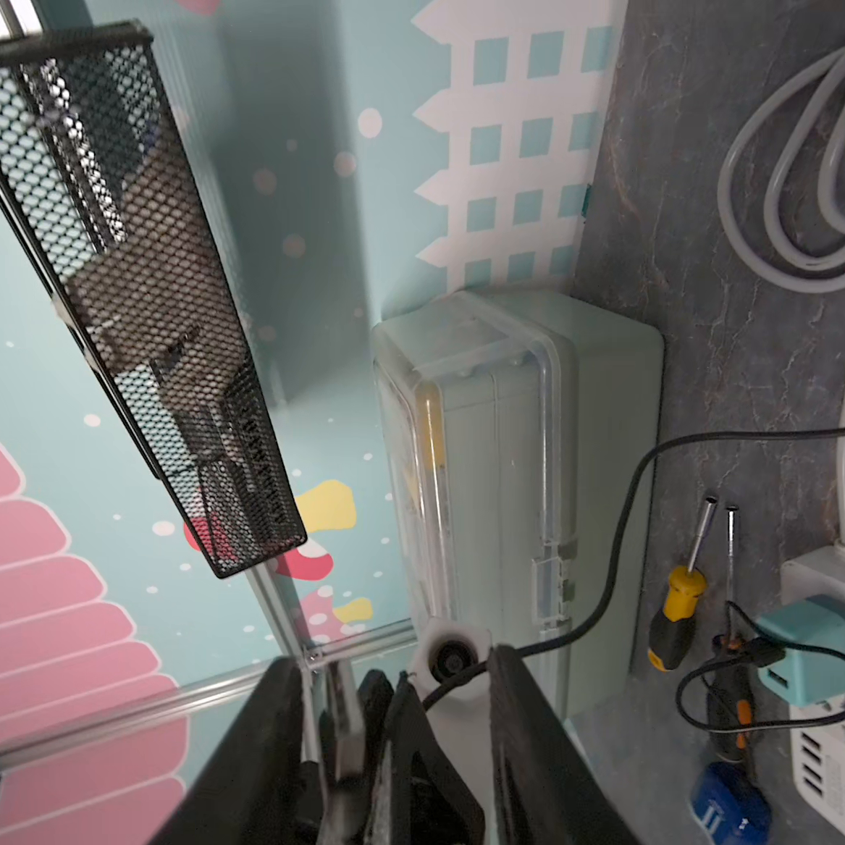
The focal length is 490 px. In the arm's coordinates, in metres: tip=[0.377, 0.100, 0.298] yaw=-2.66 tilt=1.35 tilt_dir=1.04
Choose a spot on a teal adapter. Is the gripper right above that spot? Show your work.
Teal adapter: pixel (825, 623)
Where the gripper would land: right of the image
Offset right in the image ≈ 0.011 m, ignoring height (the point only appears left of the landing spot because of the viewpoint)
Offset up in the image ≈ -0.159 m
Image right, in the arm's axes = (cos(yaw), sin(yaw)) = (cos(-2.66), sin(-2.66)) = (-0.886, -0.463)
Image up, in the arm's axes = (-sin(yaw), cos(yaw)) = (0.463, -0.886)
Move = offset right × image right + offset up × image up = 0.011 × (-0.886, -0.463) + (-0.159) × (0.463, -0.886) = (-0.083, 0.136) m
Goal = tip + move = (0.377, 0.100) + (-0.083, 0.136) = (0.294, 0.236) m
Distance to move = √((-0.083)² + 0.136²) = 0.159 m
Lined up (within 0.02 m)? 0.159 ≥ 0.02, so no
